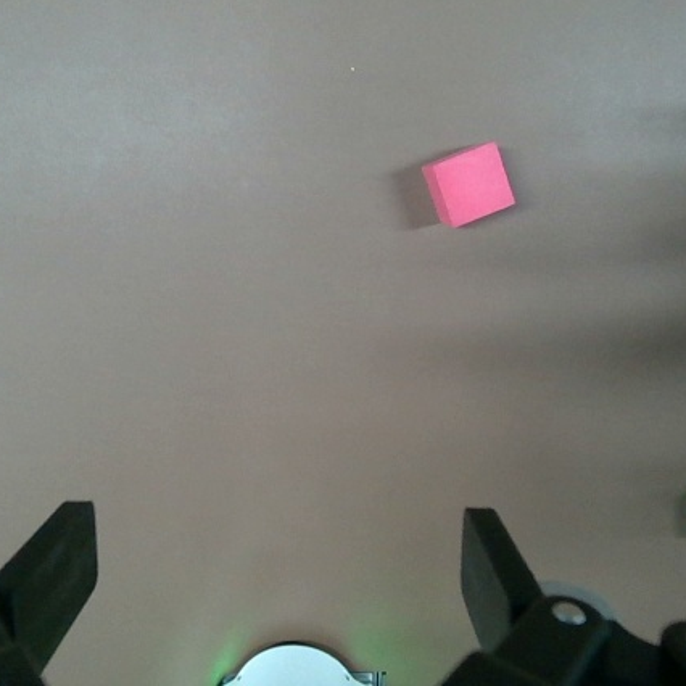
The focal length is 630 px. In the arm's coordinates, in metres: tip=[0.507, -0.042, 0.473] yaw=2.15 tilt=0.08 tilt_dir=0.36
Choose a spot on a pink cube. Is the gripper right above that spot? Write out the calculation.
Pink cube: pixel (469, 185)
Spot straight below the gripper: (317, 290)
Gap right in the image ≈ 0.138 m
Gap up in the image ≈ 0.100 m
Image right, in the arm's axes = (cos(yaw), sin(yaw)) = (cos(2.15), sin(2.15)) = (-0.547, 0.837)
Image up, in the arm's axes = (-sin(yaw), cos(yaw)) = (-0.837, -0.547)
Move = gap right × image right + gap up × image up = 0.138 × (-0.547, 0.837) + 0.100 × (-0.837, -0.547) = (-0.159, 0.061) m
New position = tip + move = (0.507, -0.042) + (-0.159, 0.061) = (0.348, 0.019) m
Distance to move = √((-0.159)² + 0.061²) = 0.170 m
Lined up (within 0.02 m)? 0.170 ≥ 0.02, so no
